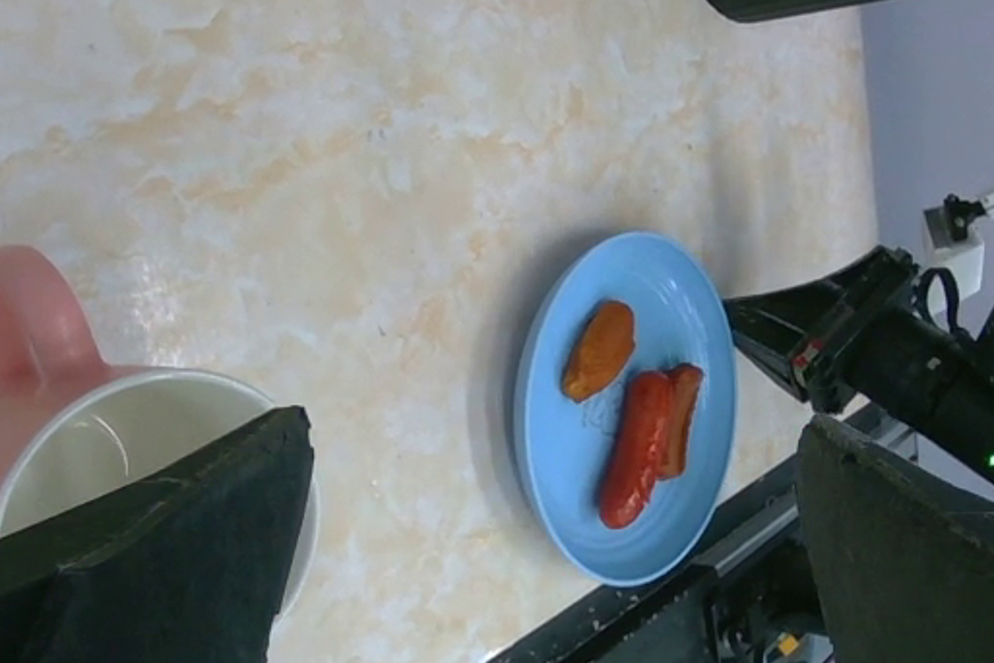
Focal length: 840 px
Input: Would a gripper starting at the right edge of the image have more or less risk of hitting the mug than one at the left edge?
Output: less
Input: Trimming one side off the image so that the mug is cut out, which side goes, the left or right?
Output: left
